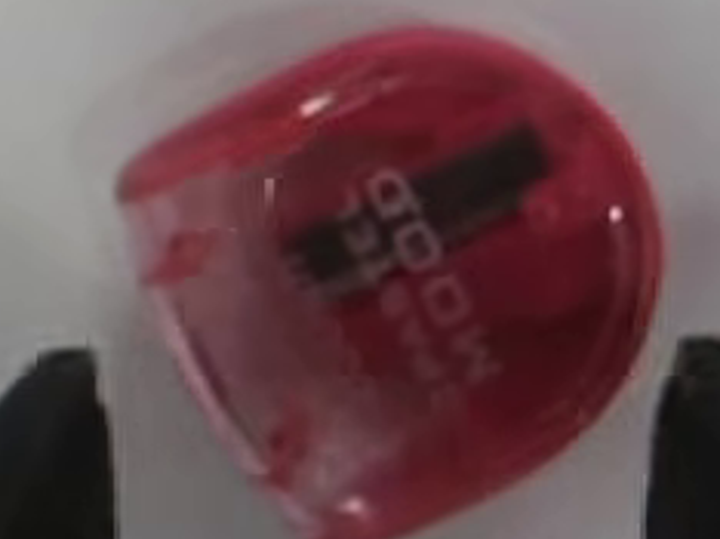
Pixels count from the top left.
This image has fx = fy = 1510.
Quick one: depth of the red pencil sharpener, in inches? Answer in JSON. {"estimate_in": 4.6}
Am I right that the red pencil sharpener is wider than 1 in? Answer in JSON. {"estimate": true}
